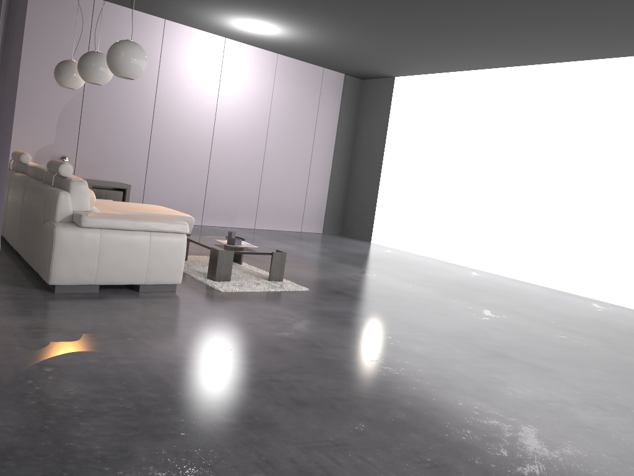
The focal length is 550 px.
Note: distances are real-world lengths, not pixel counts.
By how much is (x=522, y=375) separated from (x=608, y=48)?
4.86 metres

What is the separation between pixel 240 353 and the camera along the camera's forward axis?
2950 mm

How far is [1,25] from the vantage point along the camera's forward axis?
1.93 meters

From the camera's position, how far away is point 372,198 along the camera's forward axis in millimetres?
10048

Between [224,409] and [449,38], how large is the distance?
235 inches

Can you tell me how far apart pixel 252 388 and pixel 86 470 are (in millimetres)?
912

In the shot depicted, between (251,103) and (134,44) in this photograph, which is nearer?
(134,44)

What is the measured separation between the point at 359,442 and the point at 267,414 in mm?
396

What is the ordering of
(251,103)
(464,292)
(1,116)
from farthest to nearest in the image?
(251,103)
(464,292)
(1,116)

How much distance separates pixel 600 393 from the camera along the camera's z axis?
3138 millimetres

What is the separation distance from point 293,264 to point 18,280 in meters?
2.98

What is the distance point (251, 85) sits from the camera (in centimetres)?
903

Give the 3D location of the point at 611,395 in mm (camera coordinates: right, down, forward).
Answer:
(1681, 1051, 3130)

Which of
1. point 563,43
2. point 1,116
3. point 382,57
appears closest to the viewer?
point 1,116

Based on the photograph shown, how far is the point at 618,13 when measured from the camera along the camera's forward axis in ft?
17.6

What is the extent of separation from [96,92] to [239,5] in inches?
93.8

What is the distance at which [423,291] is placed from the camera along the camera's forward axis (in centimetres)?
564

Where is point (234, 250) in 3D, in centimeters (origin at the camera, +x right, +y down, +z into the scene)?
(-72, 34, 483)

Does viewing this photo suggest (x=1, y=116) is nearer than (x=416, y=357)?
Yes

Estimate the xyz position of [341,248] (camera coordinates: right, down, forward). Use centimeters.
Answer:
(37, 58, 835)

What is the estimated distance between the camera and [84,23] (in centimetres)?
738

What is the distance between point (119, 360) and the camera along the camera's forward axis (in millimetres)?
2612

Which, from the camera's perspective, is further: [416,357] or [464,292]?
[464,292]
